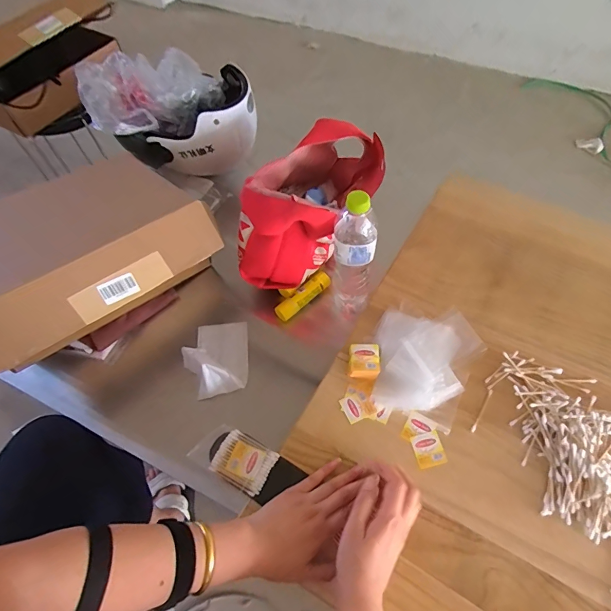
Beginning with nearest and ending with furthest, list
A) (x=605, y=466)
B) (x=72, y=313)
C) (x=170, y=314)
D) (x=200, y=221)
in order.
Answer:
1. (x=605, y=466)
2. (x=72, y=313)
3. (x=200, y=221)
4. (x=170, y=314)

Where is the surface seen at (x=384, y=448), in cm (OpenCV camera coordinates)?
(10.7, 19.3, 51.0)

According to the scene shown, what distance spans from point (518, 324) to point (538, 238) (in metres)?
0.195

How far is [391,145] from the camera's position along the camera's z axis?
205.1cm

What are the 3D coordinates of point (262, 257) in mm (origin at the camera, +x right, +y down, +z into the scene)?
(-70, -77, 650)

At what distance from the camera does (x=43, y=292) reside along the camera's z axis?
515mm

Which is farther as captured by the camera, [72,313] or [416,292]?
[416,292]

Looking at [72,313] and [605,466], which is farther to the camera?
[72,313]

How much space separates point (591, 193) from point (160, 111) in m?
1.607

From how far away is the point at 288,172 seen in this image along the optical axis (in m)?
0.688

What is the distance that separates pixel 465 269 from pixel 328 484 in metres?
0.430

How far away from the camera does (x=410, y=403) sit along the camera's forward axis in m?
0.536

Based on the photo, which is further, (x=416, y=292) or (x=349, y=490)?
(x=416, y=292)

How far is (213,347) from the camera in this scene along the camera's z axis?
67.0 cm

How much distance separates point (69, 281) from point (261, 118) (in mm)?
1748

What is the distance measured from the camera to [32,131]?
3.179 feet

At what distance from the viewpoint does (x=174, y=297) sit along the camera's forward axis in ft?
2.391

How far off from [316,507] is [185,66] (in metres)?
0.796

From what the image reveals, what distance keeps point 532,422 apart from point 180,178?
2.706 ft

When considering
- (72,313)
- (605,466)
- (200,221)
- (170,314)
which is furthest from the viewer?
(170,314)

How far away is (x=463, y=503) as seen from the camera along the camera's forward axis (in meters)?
0.467

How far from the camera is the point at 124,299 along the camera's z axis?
58.5cm

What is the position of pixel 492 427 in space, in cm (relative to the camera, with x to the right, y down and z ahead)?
(25.7, 16.8, 51.6)
